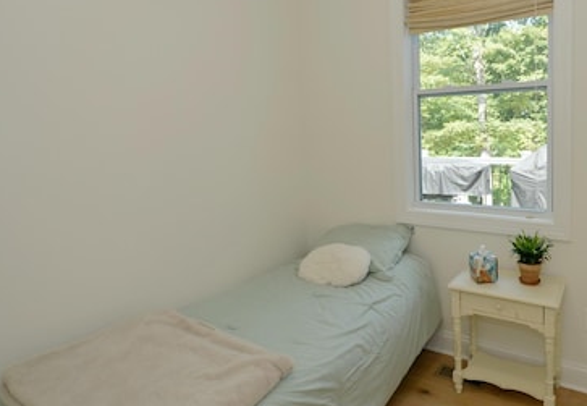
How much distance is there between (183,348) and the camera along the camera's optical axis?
1.73 meters

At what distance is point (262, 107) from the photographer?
260 centimetres

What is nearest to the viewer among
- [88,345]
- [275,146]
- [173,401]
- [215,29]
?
[173,401]

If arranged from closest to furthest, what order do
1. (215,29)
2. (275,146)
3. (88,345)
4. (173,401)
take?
(173,401)
(88,345)
(215,29)
(275,146)

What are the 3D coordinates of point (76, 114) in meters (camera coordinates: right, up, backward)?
(-0.90, 0.41, -1.85)

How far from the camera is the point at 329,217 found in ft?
9.42

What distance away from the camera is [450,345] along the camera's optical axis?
95.0 inches

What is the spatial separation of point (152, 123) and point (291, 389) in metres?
1.39

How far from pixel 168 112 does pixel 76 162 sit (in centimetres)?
48

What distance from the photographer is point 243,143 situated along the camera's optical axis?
2.52m

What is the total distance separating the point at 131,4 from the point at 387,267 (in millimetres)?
1873

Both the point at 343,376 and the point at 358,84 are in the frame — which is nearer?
the point at 343,376

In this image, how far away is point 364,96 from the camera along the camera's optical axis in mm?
2478

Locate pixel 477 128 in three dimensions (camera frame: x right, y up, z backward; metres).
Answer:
(1.13, 0.45, -2.17)

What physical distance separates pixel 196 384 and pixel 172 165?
3.66ft

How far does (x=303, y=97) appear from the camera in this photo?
2829 millimetres

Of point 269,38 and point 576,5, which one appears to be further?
point 269,38

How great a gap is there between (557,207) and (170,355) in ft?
6.20

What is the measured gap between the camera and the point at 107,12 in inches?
73.5

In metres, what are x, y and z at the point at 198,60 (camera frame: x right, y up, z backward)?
(-0.51, 0.81, -2.22)

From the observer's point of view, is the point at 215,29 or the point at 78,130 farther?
the point at 215,29

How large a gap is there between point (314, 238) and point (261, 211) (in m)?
0.53

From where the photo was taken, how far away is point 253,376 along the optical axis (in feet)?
4.84
